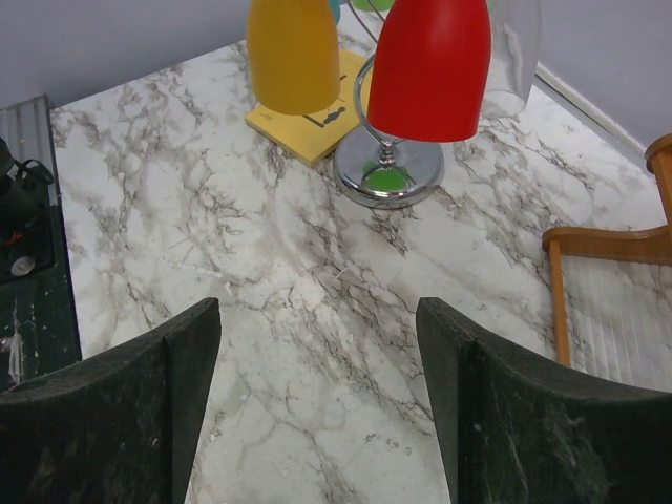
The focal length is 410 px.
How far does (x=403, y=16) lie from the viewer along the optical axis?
25.5 cm

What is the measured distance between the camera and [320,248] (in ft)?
1.65

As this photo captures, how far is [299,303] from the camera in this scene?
1.527ft

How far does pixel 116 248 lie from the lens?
532mm

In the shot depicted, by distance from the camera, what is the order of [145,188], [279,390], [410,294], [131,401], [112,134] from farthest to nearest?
1. [112,134]
2. [145,188]
3. [410,294]
4. [279,390]
5. [131,401]

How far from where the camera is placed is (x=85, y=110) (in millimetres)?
695

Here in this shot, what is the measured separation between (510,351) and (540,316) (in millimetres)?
382

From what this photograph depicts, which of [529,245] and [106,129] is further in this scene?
[106,129]

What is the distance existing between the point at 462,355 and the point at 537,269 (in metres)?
0.41

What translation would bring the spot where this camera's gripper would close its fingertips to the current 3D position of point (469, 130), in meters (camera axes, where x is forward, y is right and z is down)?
(0.133, 0.097, -0.103)

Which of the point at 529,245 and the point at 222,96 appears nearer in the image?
the point at 529,245

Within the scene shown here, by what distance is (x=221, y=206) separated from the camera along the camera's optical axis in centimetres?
55.2

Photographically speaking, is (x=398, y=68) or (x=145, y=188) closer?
(x=398, y=68)

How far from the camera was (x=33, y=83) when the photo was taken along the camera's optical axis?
0.70 m

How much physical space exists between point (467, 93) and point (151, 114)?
0.57 metres

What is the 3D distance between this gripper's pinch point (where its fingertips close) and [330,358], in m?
0.29

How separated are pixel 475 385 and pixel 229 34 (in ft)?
2.80

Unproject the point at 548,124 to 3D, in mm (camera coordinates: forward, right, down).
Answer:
(575, 296, -182)

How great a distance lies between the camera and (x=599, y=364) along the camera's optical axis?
0.40 meters

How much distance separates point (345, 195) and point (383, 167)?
0.06m

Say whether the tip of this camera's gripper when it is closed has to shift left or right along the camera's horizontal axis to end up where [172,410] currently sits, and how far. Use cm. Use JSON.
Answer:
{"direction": "left", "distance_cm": 3.5}

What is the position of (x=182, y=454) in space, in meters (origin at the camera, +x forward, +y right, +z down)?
(0.110, -0.042, 0.054)

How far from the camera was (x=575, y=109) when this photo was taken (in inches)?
23.29

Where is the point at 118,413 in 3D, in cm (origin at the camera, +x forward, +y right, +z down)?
(7.8, -4.2, 3.0)

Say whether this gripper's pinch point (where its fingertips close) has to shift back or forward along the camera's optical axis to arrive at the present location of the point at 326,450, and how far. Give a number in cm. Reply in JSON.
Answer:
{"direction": "forward", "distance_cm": 23.3}

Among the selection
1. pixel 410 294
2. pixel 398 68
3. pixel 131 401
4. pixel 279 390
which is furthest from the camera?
pixel 410 294

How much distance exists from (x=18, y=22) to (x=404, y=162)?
63.5 cm
